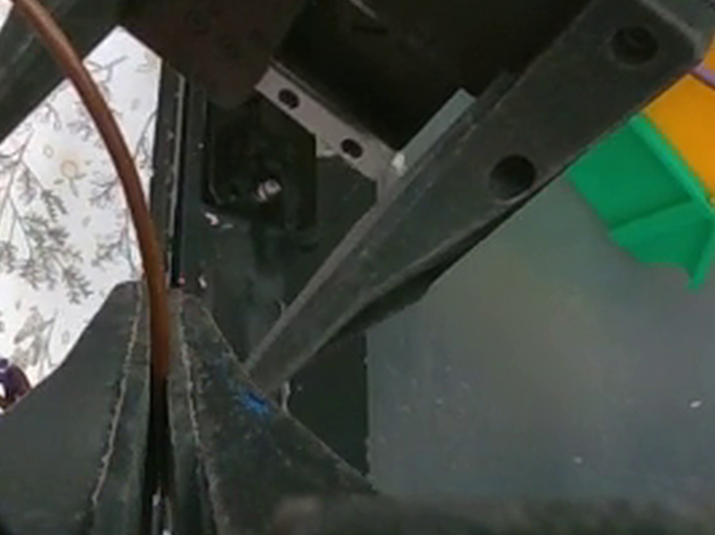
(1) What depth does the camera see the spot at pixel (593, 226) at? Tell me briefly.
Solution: About 75.4cm.
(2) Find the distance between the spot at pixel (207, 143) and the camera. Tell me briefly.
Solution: Roughly 56.6cm from the viewpoint.
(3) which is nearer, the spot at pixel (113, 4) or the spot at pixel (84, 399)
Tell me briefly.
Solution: Should be the spot at pixel (84, 399).
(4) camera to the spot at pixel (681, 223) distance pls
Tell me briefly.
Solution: Its depth is about 71.7cm.
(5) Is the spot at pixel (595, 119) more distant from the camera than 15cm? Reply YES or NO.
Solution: YES.
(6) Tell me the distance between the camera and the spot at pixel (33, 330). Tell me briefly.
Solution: 47.2cm.
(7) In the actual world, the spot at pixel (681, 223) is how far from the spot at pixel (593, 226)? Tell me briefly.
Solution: Close to 5.9cm.
